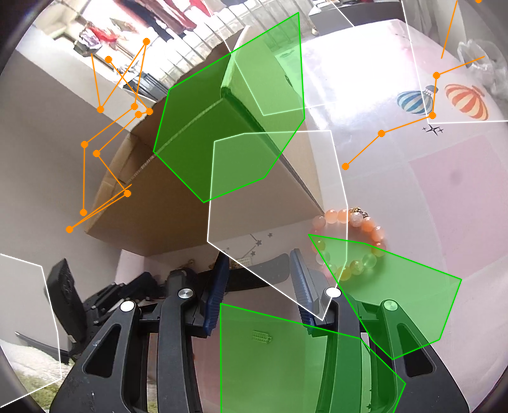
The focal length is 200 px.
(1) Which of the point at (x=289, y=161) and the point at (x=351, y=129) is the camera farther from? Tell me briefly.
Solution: Probably the point at (x=351, y=129).
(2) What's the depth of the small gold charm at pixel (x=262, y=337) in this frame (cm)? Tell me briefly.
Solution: I'd estimate 10.7 cm.
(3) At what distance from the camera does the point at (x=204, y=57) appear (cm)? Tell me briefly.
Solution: Depth: 159.3 cm.
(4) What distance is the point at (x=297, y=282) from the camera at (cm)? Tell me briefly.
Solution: Around 9.2 cm.
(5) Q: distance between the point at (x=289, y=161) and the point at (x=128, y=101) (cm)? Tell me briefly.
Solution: They're about 134.3 cm apart.
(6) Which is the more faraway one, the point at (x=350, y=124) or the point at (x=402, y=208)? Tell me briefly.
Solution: The point at (x=350, y=124) lies farther out.
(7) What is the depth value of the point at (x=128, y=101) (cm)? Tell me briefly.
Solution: The point at (x=128, y=101) sits about 89.0 cm away.
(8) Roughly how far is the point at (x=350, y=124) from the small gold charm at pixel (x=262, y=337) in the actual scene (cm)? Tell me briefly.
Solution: Somewhere around 17.1 cm.
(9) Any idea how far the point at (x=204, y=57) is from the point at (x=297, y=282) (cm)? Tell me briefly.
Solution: Somewhere around 234.8 cm.
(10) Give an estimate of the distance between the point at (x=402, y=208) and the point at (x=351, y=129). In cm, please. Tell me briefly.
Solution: 7.6 cm or so.
